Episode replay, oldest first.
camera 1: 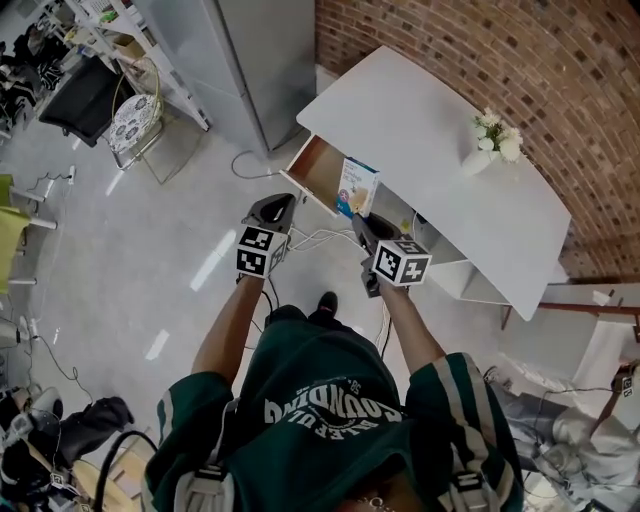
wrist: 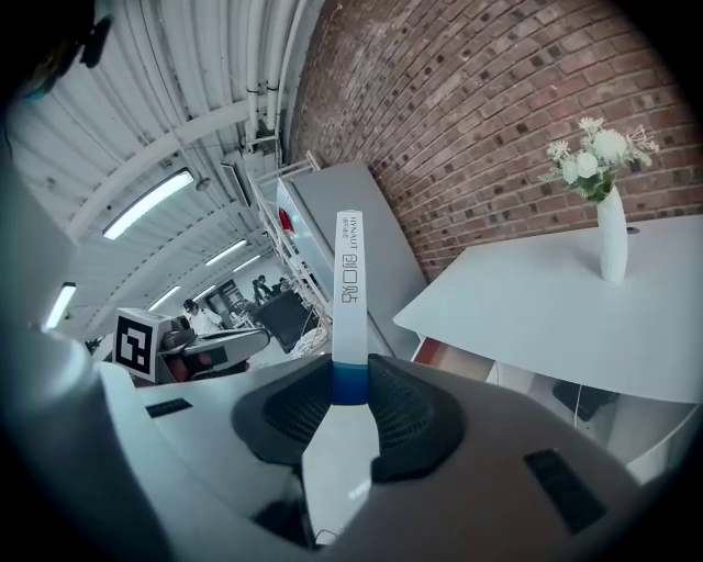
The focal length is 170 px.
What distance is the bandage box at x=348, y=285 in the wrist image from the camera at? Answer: Depth: 11.1 centimeters.
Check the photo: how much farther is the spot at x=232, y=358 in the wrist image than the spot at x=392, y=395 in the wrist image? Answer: 8.0 centimeters more distance.
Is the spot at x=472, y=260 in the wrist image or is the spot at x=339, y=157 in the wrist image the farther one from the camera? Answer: The farther one is the spot at x=339, y=157 in the wrist image.
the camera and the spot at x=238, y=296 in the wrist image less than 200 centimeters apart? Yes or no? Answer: No
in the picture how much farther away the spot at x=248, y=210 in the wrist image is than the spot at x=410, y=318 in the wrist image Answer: The spot at x=248, y=210 in the wrist image is 281.9 centimeters farther back.
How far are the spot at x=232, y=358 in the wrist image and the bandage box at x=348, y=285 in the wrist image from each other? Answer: They're about 16.3 centimeters apart.
